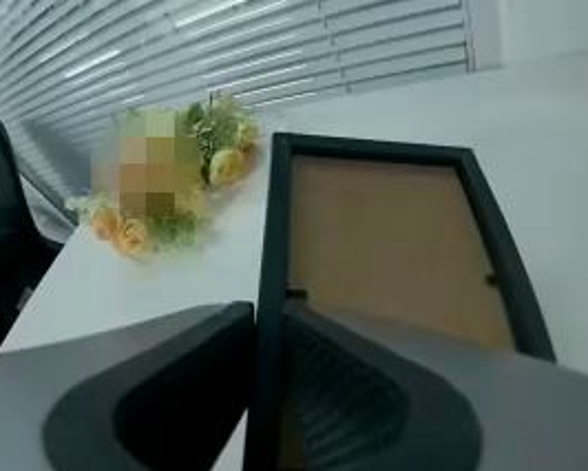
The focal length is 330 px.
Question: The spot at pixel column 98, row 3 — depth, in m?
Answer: Roughly 0.348 metres

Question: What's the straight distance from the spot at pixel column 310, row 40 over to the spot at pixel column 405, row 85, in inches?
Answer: Roughly 5.2 inches

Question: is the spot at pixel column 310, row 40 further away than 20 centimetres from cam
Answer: Yes

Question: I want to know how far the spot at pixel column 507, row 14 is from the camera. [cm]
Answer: Roughly 25.1 centimetres

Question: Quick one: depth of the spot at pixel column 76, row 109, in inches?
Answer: Roughly 21.8 inches

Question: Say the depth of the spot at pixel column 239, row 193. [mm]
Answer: Roughly 347 millimetres

